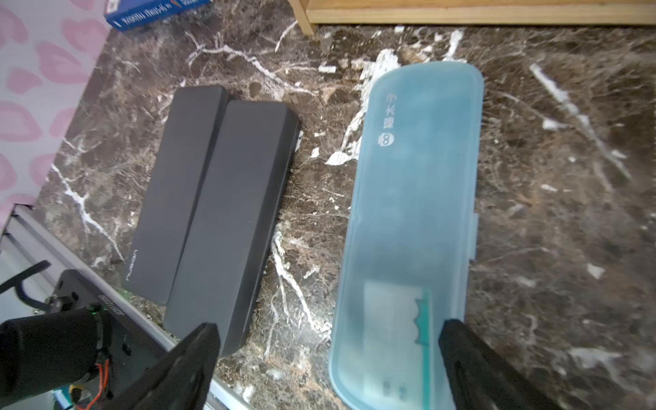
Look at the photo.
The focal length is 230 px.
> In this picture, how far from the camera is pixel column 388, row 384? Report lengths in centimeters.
roughly 13.8 cm
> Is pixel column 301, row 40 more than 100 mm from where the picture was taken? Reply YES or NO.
YES
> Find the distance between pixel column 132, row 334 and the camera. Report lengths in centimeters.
roughly 22.3 cm
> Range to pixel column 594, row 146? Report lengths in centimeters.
roughly 13.7 cm
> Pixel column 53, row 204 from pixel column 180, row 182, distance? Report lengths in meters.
roughly 0.295 m
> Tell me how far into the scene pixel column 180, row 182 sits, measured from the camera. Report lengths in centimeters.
roughly 21.5 cm
